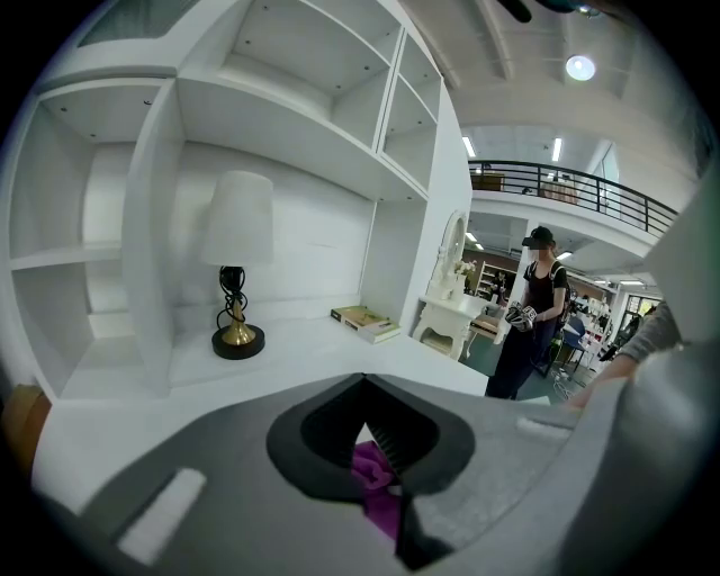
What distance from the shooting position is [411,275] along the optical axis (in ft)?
1.970

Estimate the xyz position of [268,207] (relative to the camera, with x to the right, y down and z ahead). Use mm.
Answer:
(-185, -161, 287)

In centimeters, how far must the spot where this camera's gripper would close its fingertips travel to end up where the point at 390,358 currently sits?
39.8

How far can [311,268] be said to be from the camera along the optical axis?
585mm

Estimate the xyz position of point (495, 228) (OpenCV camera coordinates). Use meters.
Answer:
(3.519, -1.631, 3.702)

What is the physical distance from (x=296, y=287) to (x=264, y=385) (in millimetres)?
347

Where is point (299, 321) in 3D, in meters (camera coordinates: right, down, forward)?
(-0.216, 0.106, 0.555)

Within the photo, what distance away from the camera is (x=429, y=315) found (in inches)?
51.22

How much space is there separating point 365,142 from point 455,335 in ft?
4.171

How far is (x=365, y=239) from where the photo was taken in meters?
0.724

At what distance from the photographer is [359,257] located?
0.733 metres

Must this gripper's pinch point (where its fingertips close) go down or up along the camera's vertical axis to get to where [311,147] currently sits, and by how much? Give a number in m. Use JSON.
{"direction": "up", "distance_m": 0.378}

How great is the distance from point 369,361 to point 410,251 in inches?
15.73

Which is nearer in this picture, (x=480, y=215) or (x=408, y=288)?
(x=408, y=288)

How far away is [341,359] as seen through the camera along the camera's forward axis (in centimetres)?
42.7

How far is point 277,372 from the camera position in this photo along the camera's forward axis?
0.325 m

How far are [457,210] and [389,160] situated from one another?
1384 mm

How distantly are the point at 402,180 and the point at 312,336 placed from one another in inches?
20.61

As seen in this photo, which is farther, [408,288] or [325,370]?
[408,288]

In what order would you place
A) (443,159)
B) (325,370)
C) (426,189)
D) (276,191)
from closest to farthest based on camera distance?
(325,370), (276,191), (426,189), (443,159)

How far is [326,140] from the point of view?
277 mm

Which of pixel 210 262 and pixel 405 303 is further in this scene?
pixel 405 303

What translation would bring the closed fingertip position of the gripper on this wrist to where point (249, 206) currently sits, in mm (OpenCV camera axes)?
(-211, -203, 142)

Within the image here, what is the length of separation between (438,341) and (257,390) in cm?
141.0

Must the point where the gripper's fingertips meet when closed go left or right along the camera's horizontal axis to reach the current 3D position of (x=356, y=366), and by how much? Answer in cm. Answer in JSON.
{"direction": "left", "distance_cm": 2.6}

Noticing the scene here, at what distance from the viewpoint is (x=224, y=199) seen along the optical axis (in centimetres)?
22.6

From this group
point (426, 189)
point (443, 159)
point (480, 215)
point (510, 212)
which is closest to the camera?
point (426, 189)
